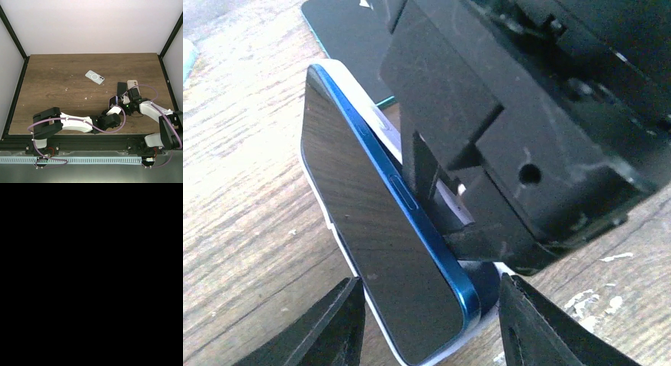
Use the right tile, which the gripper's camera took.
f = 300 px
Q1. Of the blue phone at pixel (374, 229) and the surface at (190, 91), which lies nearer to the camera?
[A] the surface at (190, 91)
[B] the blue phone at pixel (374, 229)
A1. [B]

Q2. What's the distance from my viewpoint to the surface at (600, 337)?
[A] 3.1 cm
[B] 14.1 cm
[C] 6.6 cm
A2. [B]

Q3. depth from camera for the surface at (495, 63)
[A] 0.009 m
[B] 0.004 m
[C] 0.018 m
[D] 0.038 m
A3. [D]

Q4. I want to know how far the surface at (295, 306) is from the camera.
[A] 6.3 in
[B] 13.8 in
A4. [A]

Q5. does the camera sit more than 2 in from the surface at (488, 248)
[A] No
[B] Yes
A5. [B]

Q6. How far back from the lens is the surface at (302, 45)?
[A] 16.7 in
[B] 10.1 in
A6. [B]

